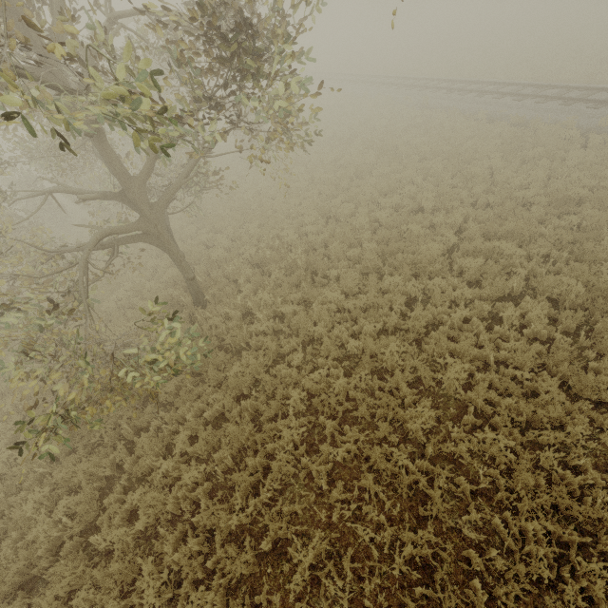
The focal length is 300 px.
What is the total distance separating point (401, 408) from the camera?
259 inches

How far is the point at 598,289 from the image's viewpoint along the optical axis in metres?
7.14

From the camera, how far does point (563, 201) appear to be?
9.94 meters

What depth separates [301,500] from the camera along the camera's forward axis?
5.75 m

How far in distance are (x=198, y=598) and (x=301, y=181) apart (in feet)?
47.2

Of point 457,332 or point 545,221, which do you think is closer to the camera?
point 457,332

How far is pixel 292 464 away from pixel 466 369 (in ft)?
13.2

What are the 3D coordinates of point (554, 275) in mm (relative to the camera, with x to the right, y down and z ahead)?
(6787, -760, 8242)

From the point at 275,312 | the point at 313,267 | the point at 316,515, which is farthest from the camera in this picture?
the point at 313,267

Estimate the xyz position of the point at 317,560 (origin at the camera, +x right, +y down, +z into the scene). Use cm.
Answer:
(23, 428, 508)

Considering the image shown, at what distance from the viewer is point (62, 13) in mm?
4062

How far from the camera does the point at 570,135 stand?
507 inches

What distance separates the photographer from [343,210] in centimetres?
1217

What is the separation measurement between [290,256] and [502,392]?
6861 mm

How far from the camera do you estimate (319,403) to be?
6.59 m

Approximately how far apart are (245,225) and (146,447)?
935cm

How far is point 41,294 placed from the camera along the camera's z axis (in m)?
5.99

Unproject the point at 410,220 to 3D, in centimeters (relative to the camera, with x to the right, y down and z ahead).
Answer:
(376, -292, 1069)

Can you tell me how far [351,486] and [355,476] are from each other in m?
0.20

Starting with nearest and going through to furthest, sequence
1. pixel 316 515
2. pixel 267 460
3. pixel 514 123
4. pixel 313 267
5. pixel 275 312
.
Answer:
pixel 316 515
pixel 267 460
pixel 275 312
pixel 313 267
pixel 514 123

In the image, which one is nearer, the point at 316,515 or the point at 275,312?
the point at 316,515

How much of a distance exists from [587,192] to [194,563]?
48.0 feet

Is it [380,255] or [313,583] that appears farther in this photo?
[380,255]
